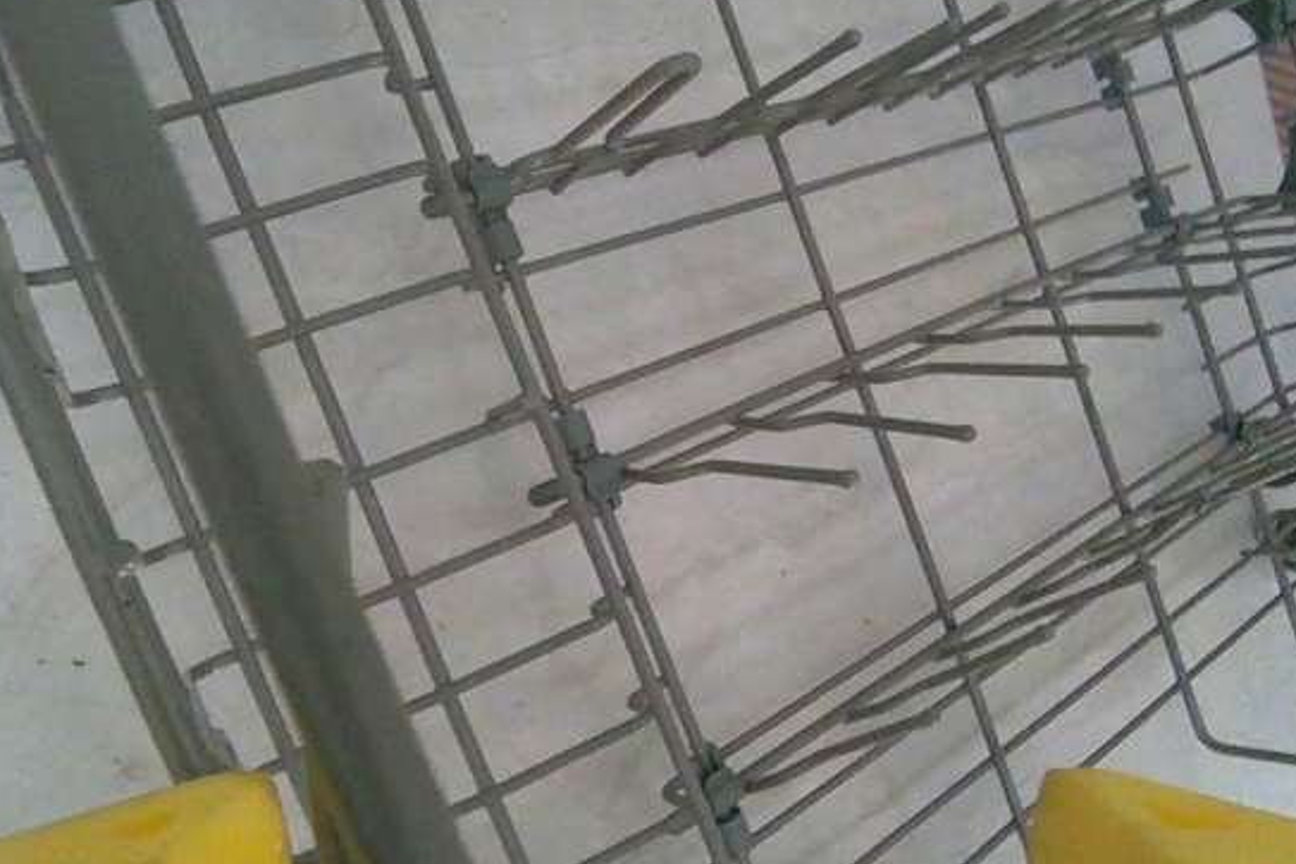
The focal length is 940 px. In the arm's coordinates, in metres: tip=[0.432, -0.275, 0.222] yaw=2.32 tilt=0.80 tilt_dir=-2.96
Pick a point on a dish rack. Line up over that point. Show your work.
Dish rack: pixel (242, 676)
Going straight down, the gripper lands at: (315, 712)
Gap right in the image ≈ -0.019 m
Gap up in the image ≈ 0.010 m
Image right, in the arm's axes = (cos(yaw), sin(yaw)) = (cos(2.32), sin(2.32)) = (-0.681, 0.732)
Image up, in the arm's axes = (-sin(yaw), cos(yaw)) = (-0.732, -0.681)
Move = gap right × image right + gap up × image up = -0.019 × (-0.681, 0.732) + 0.010 × (-0.732, -0.681) = (0.006, -0.021) m
New position = tip + move = (0.432, -0.275) + (0.006, -0.021) = (0.438, -0.296) m
Distance to move = √(0.006² + (-0.021)²) = 0.022 m
Lined up before moving (within 0.02 m)? 0.022 ≥ 0.02, so no
